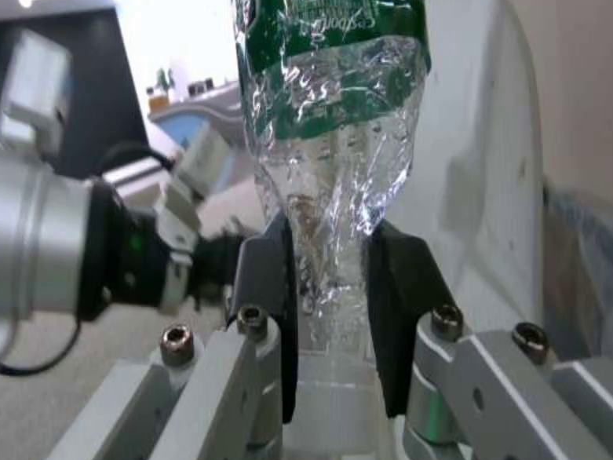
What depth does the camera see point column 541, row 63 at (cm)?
82.2 cm
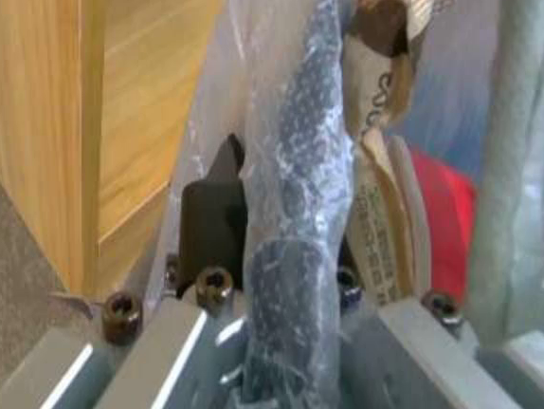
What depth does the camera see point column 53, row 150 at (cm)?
29.1 cm
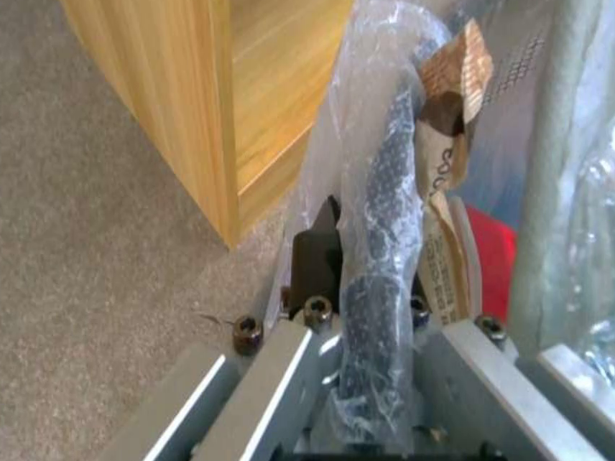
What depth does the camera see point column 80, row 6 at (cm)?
44.9 cm
